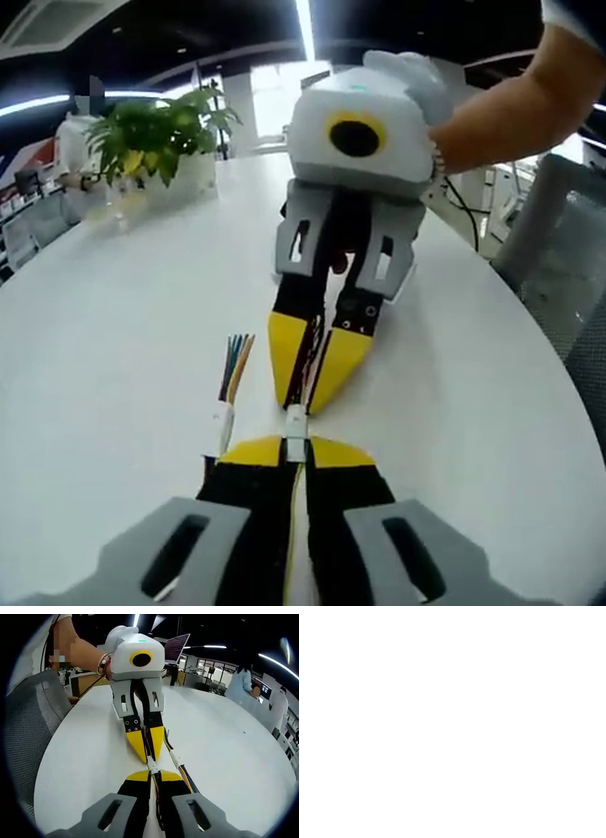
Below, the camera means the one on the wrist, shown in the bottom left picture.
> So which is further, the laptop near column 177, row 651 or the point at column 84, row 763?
the laptop near column 177, row 651
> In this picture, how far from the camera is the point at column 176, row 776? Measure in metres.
0.09 metres
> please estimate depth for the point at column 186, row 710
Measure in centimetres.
31 centimetres
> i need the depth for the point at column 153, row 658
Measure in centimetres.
10 centimetres
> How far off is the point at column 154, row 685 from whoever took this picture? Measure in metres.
0.14 metres
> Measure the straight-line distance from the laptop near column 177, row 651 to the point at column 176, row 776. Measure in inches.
26 inches
